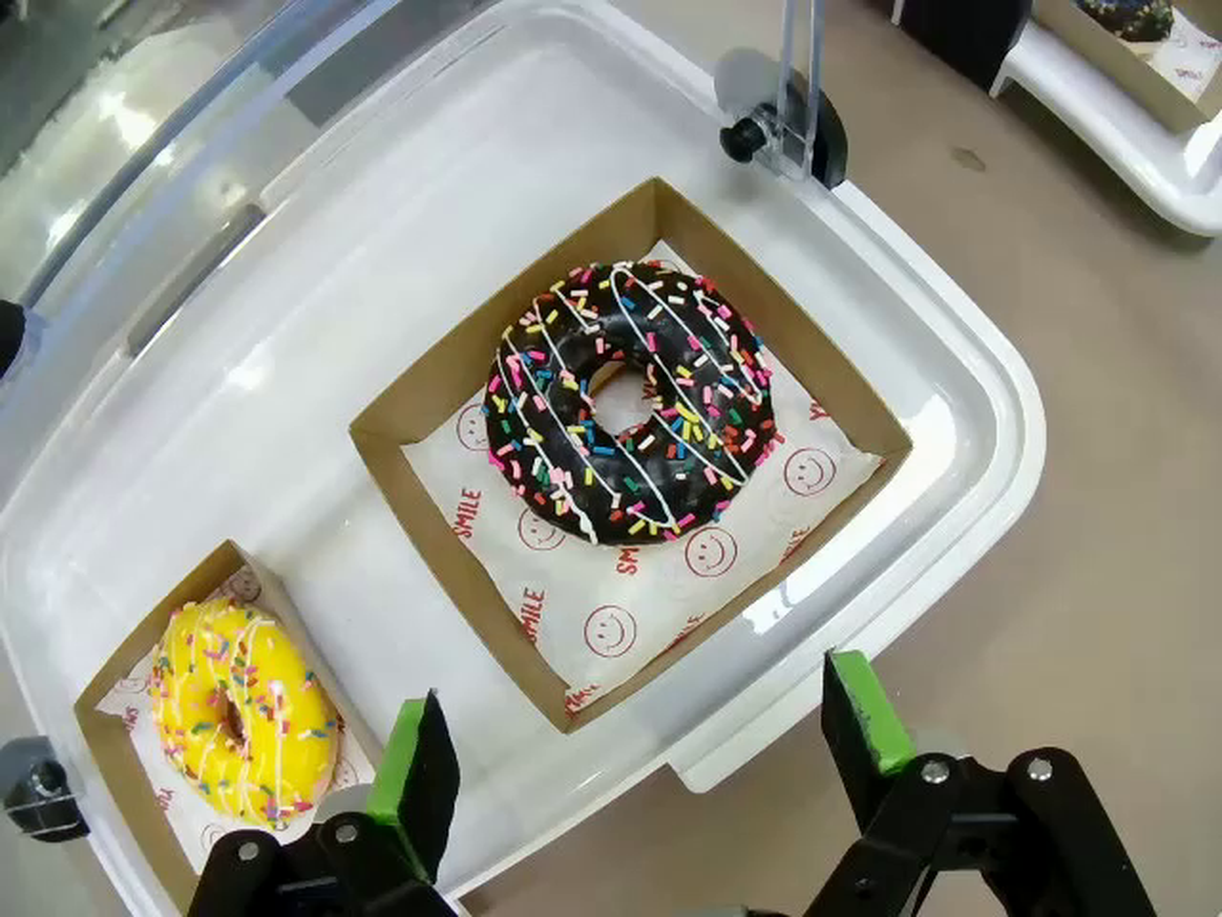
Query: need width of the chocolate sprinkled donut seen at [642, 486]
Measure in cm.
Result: roughly 8.9 cm
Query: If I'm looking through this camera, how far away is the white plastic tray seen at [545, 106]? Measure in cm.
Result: roughly 27.5 cm
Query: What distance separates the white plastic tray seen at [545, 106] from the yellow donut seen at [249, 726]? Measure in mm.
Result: roughly 280 mm
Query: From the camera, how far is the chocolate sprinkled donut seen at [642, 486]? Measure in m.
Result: roughly 0.207 m
